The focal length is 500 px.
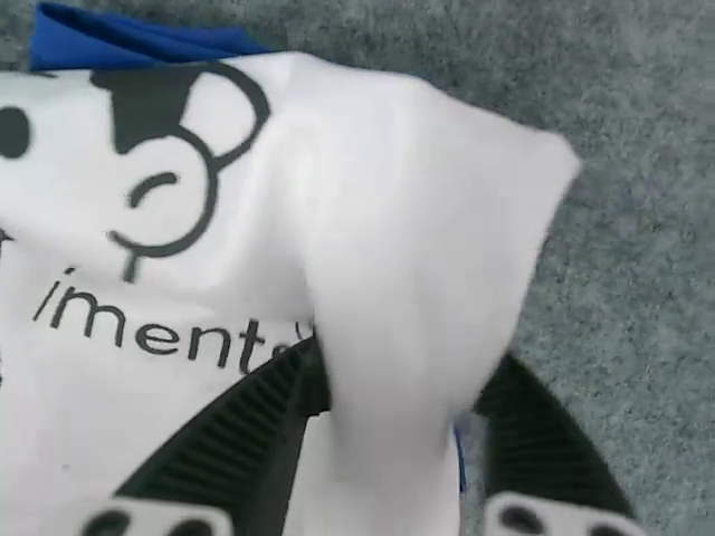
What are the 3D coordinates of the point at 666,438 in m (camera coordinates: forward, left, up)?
(0.266, -0.156, -0.089)

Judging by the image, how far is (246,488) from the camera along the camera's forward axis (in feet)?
0.274

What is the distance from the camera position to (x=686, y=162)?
236mm

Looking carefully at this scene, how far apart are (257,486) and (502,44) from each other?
0.182 m

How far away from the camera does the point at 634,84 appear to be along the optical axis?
0.718 ft

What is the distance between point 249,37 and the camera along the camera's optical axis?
0.165 metres

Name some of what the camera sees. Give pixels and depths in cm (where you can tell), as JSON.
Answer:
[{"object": "blue shirt", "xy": [135, 38], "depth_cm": 14.3}, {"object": "white shirt", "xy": [335, 222]}]

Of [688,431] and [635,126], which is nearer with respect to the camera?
[635,126]

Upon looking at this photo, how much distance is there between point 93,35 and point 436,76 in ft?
0.377

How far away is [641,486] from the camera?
10.51 inches

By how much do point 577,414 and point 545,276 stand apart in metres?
0.074

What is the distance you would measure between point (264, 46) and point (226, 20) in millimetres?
14

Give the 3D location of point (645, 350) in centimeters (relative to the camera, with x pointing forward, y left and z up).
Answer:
(24.9, -13.6, -4.0)

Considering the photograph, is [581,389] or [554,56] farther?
[581,389]

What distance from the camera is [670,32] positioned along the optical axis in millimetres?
220

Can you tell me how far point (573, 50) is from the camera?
0.680 ft

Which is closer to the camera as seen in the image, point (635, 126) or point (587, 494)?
point (587, 494)

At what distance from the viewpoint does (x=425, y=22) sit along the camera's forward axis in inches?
7.35
